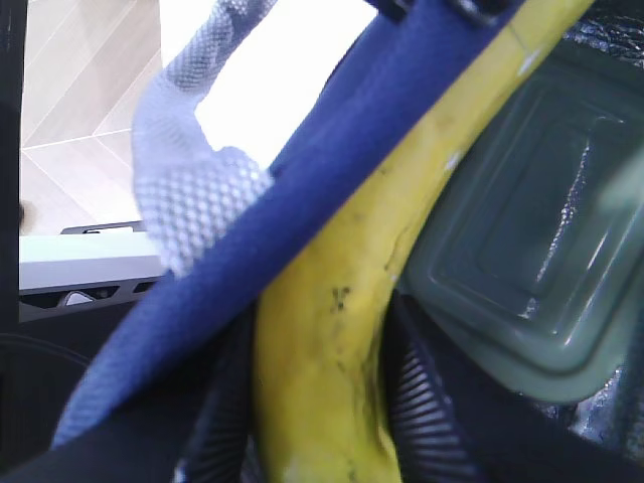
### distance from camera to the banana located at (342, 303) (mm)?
approx. 95 mm

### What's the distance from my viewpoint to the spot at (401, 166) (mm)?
approx. 94 mm

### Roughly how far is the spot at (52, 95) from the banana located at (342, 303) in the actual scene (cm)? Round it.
approx. 148 cm

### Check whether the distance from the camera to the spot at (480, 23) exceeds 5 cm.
yes

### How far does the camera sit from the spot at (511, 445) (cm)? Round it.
approx. 6 cm

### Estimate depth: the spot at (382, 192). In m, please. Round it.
approx. 0.09 m

